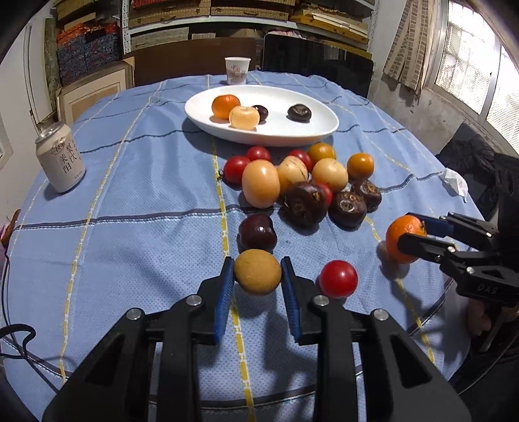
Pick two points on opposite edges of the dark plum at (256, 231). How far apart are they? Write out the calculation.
True size: about 2.9 cm
Opposite edges: (238, 230), (275, 233)
Size in pixels = sqrt((275 - 238)^2 + (233 - 230)^2) = 37 px
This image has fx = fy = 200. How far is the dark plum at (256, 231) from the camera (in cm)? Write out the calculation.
Depth = focal length * true size / size in pixels = 200 * 2.9 / 37 = 15.7 cm
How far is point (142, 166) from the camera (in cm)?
22.4
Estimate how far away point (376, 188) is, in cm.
20.7
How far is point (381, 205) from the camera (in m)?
0.216
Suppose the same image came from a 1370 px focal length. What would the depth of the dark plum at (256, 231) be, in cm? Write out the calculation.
Depth = focal length * true size / size in pixels = 1370 * 2.9 / 37 = 107.4 cm
